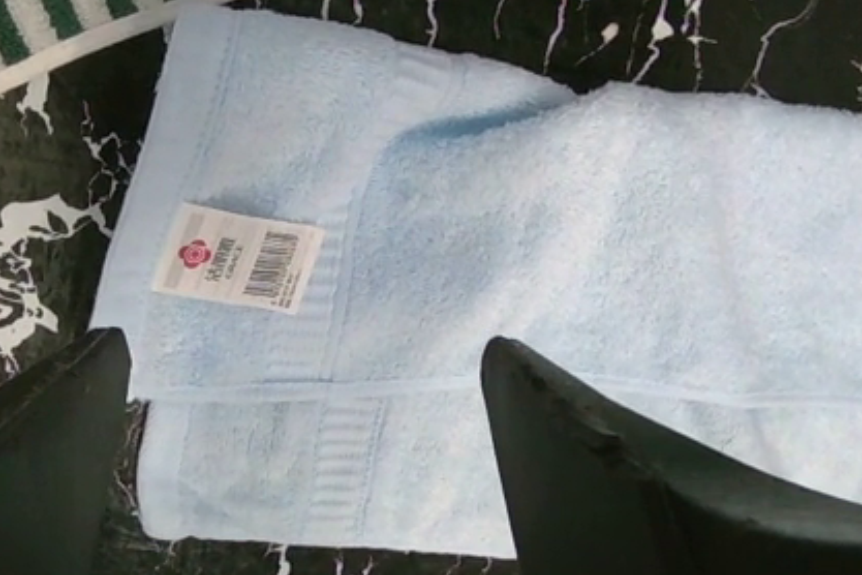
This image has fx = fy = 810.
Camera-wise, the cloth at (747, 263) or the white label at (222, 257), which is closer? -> the white label
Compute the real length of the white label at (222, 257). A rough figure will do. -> 5 centimeters
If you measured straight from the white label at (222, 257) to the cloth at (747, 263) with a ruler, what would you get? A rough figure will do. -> 20 centimeters
